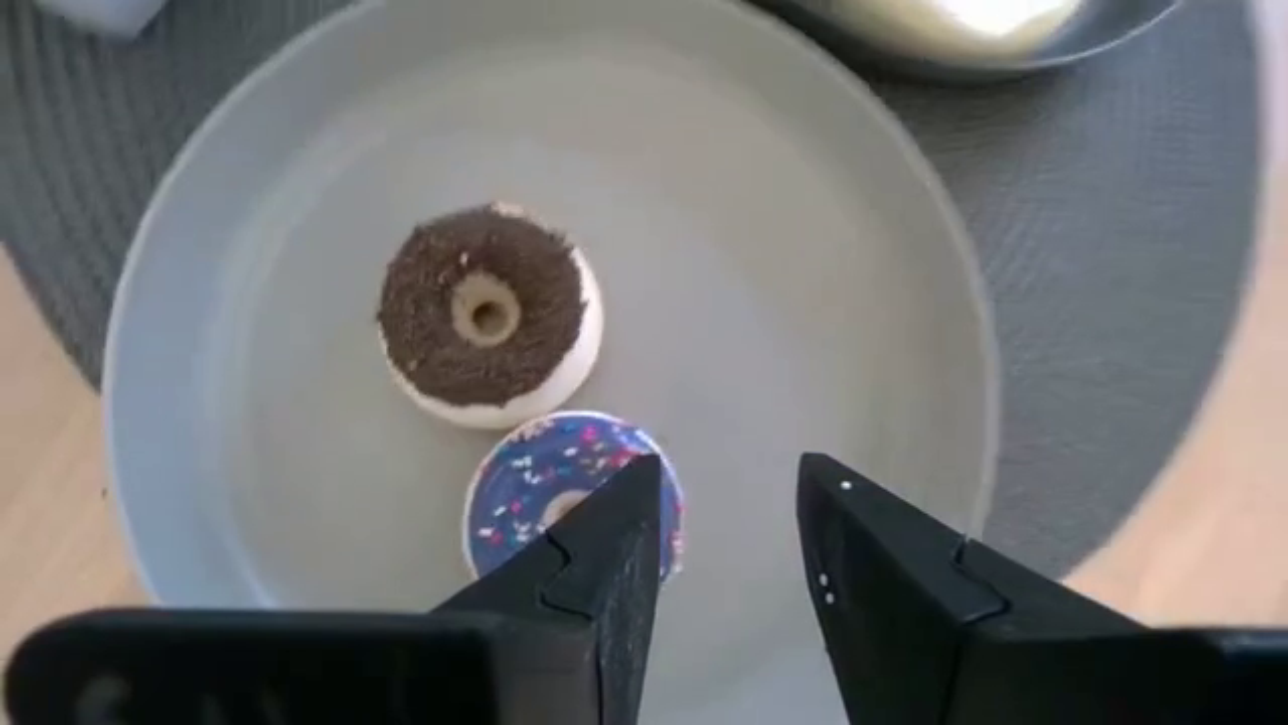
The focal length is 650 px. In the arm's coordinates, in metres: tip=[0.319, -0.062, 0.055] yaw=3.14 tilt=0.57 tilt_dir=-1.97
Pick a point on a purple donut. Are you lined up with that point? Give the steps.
Purple donut: pixel (566, 452)
Where the gripper would land: (637, 481)
Offset right in the image ≈ -0.020 m
Offset up in the image ≈ 0.006 m
Image right, in the arm's axes = (cos(yaw), sin(yaw)) = (cos(3.14), sin(3.14)) = (-1.000, 0.002)
Image up, in the arm's axes = (-sin(yaw), cos(yaw)) = (-0.002, -1.000)
Move = offset right × image right + offset up × image up = -0.020 × (-1.000, 0.002) + 0.006 × (-0.002, -1.000) = (0.020, -0.006) m
Target = tip + move = (0.319, -0.062) + (0.020, -0.006) = (0.339, -0.068) m
Length of the move = √(0.020² + (-0.006)²) = 0.021 m
Lined up (within 0.02 m)? 0.021 ≥ 0.02, so no
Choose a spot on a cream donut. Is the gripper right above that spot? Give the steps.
Cream donut: pixel (490, 319)
Where the gripper would land: (637, 481)
Offset right in the image ≈ -0.038 m
Offset up in the image ≈ 0.035 m
Image right, in the arm's axes = (cos(yaw), sin(yaw)) = (cos(3.14), sin(3.14)) = (-1.000, 0.002)
Image up, in the arm's axes = (-sin(yaw), cos(yaw)) = (-0.002, -1.000)
Move = offset right × image right + offset up × image up = -0.038 × (-1.000, 0.002) + 0.035 × (-0.002, -1.000) = (0.038, -0.035) m
Target = tip + move = (0.319, -0.062) + (0.038, -0.035) = (0.357, -0.097) m
Length of the move = √(0.038² + (-0.035)²) = 0.052 m
Lined up (within 0.02 m)? 0.052 ≥ 0.02, so no
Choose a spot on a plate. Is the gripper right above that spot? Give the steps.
Plate: pixel (655, 119)
Where the gripper would land: (637, 481)
Offset right in the image ≈ 0.004 m
Offset up in the image ≈ 0.097 m
Image right, in the arm's axes = (cos(yaw), sin(yaw)) = (cos(3.14), sin(3.14)) = (-1.000, 0.002)
Image up, in the arm's axes = (-sin(yaw), cos(yaw)) = (-0.002, -1.000)
Move = offset right × image right + offset up × image up = 0.004 × (-1.000, 0.002) + 0.097 × (-0.002, -1.000) = (-0.004, -0.097) m
Target = tip + move = (0.319, -0.062) + (-0.004, -0.097) = (0.315, -0.159) m
Length of the move = √((-0.004)² + (-0.097)²) = 0.097 m
Lined up (within 0.02 m)? 0.097 ≥ 0.02, so no
